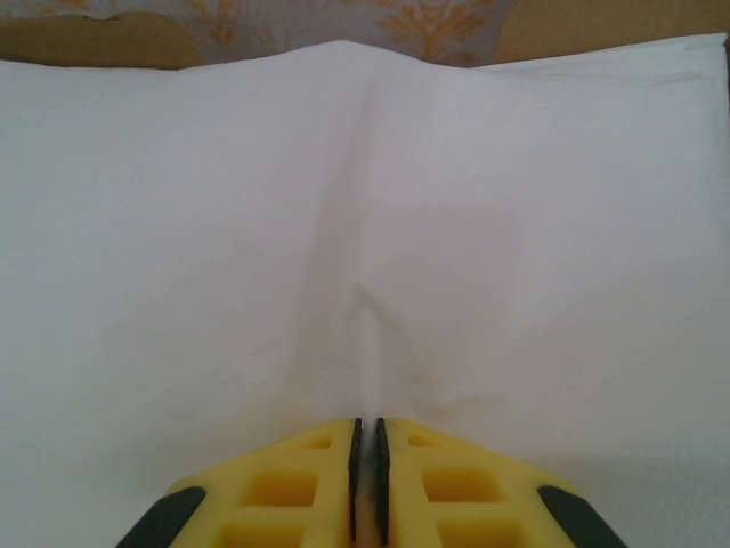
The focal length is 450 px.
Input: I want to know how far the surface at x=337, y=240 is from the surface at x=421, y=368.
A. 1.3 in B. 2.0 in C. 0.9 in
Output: A.
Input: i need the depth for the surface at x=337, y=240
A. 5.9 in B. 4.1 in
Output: B.
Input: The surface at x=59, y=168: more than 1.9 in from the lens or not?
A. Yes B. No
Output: A.
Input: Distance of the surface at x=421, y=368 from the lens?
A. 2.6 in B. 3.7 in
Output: B.
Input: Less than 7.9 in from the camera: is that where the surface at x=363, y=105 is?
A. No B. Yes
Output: B.
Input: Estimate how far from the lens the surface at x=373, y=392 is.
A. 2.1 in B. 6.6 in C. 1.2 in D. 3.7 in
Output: D.
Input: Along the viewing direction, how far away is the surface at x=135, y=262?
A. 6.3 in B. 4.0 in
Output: B.
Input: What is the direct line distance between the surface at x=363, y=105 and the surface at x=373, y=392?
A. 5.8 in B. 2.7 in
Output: B.
